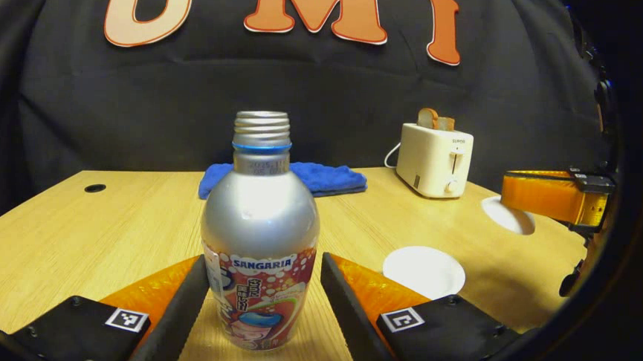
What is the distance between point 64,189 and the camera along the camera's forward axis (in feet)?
1.004

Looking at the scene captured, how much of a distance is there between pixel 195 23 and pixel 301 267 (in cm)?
57.2

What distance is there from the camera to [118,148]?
17.42 inches

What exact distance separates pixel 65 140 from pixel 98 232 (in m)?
0.468

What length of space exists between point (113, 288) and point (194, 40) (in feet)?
1.807

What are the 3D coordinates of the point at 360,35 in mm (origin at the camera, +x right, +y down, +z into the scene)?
(119, -386, 473)

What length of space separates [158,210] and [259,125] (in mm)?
356

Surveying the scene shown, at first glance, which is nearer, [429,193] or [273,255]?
[273,255]

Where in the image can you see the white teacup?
[423, 271]

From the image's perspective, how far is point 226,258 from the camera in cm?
10.5

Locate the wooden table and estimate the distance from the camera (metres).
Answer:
[82, 236], 0.208 metres

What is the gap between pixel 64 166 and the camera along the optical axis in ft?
1.302

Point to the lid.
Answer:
(510, 215)

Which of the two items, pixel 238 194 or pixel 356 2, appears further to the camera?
pixel 356 2

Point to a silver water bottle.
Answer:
(259, 236)

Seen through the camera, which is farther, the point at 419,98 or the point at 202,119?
the point at 419,98

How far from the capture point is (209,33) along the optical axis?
1.263 ft

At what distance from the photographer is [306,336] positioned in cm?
17.2

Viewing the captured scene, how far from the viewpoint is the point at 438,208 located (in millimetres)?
457

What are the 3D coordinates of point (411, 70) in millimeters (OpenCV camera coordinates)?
(269, -325, 563)

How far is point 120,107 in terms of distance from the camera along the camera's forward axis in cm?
39.6
